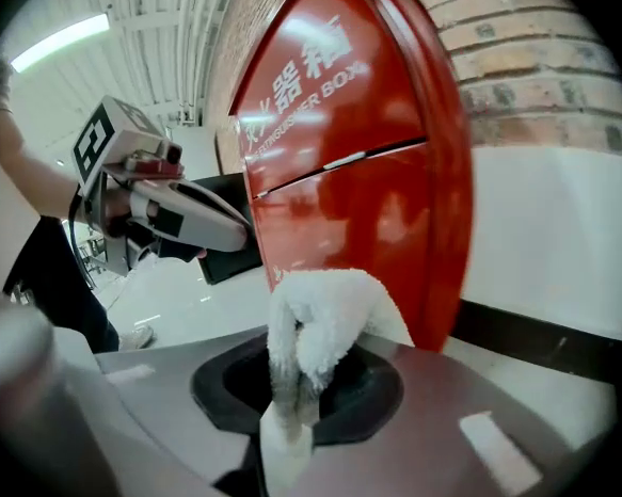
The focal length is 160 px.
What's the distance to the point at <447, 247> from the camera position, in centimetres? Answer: 7.5
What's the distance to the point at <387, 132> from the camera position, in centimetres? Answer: 7.9
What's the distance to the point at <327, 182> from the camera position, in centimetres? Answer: 13.1
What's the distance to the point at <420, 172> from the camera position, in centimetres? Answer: 7.4
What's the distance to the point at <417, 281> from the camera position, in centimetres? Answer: 9.4
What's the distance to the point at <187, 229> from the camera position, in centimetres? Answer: 9.9
